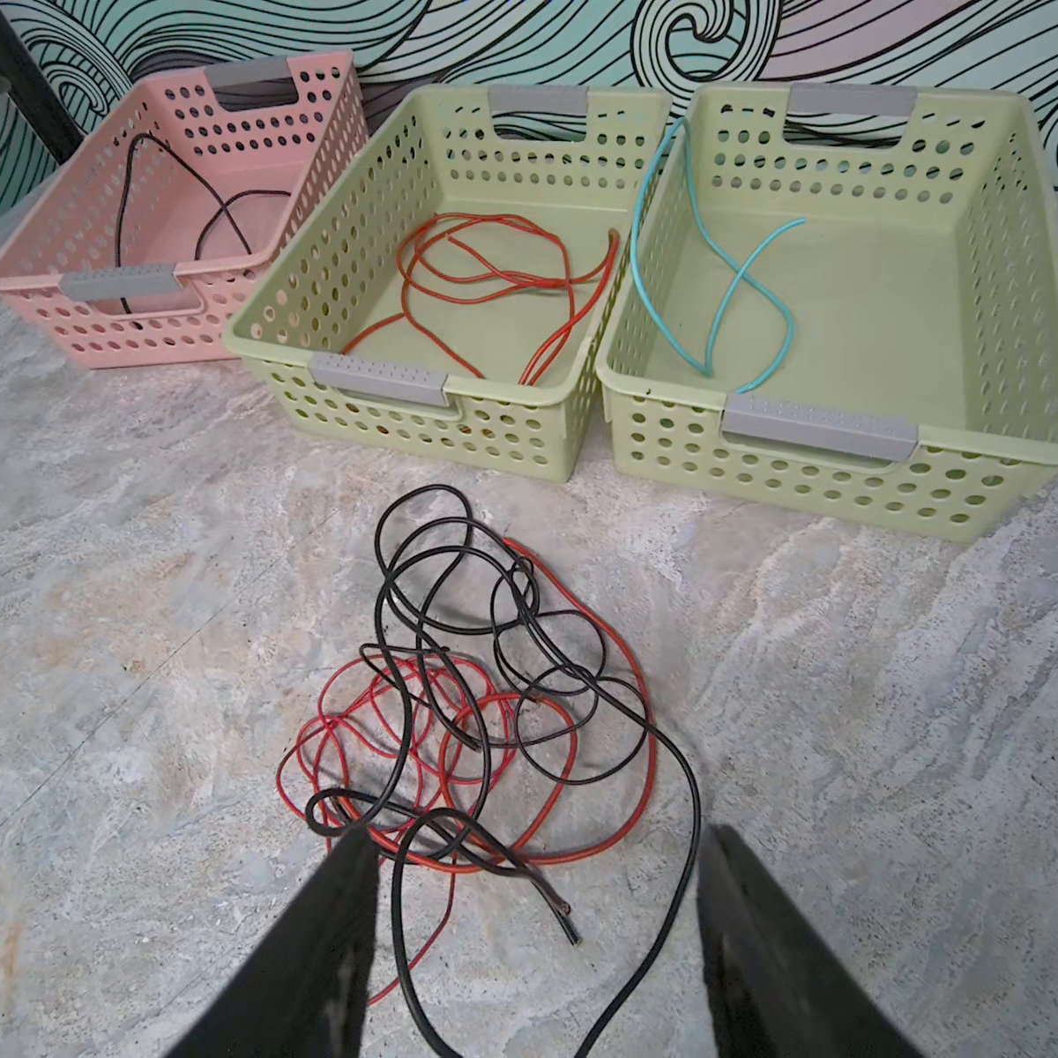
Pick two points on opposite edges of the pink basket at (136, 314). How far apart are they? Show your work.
Actual span ~ 32.5 cm
Edge pixels: (73, 359), (299, 57)
Apparent span = sqrt((299 - 73)**2 + (359 - 57)**2) = 377 px
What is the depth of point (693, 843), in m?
0.250
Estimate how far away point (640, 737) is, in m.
0.280
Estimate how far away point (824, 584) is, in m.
0.310
